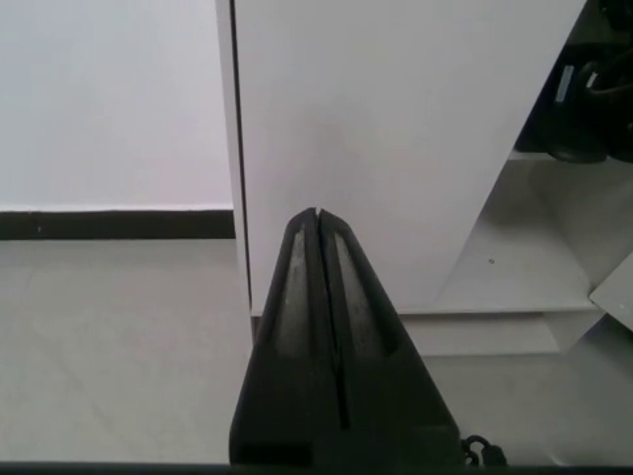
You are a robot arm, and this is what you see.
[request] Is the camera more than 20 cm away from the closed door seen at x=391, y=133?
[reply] Yes
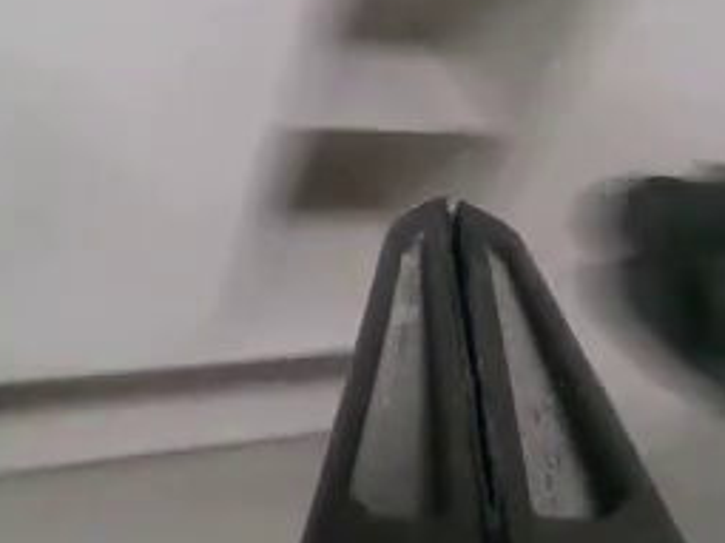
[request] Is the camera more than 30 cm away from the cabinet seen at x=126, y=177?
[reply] Yes
